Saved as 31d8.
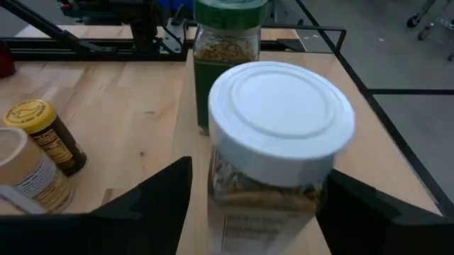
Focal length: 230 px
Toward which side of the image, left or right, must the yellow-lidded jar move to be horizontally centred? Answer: right
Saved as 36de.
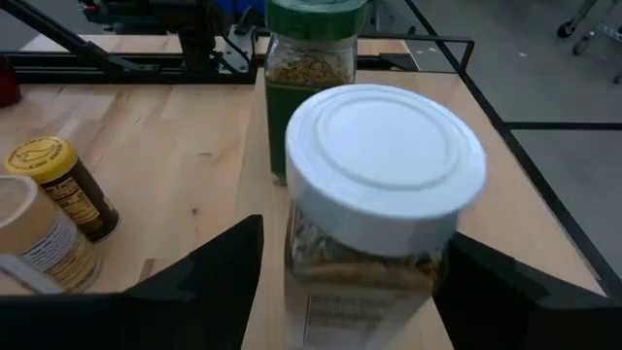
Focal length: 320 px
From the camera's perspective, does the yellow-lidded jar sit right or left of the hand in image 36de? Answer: left
